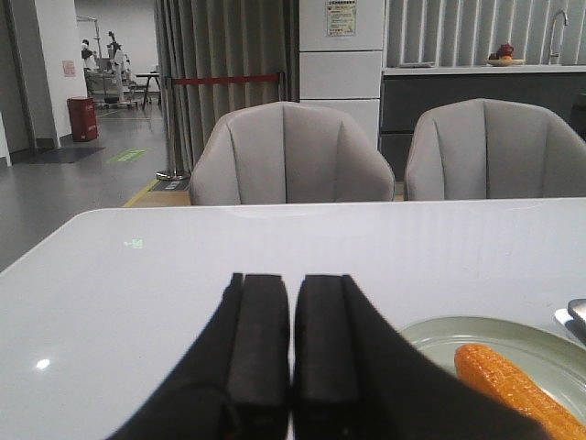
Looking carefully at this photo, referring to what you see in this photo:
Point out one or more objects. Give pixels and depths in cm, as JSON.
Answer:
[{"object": "plate", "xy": [440, 335], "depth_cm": 43.5}, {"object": "corn", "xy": [513, 390], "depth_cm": 32.7}]

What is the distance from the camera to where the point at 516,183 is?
3.812 feet

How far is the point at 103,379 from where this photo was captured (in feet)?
1.35

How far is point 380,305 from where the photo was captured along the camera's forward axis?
524 millimetres

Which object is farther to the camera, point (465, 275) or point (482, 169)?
point (482, 169)

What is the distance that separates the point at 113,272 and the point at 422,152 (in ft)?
2.58

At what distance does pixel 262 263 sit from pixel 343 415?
566 mm

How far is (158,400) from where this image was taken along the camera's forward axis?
0.226 ft

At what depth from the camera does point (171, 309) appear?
20.59 inches

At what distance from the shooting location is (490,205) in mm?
867

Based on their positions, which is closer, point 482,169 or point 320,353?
point 320,353

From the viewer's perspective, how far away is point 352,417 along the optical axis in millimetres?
77

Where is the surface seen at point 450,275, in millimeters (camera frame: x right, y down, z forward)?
(207, 100, 593)

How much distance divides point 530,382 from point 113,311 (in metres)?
0.43

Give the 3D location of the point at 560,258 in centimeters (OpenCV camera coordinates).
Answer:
(37.6, 8.2, 63.8)

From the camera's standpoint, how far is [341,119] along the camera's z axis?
1.15 meters

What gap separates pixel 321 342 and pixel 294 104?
3.721ft

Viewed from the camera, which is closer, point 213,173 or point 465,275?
point 465,275
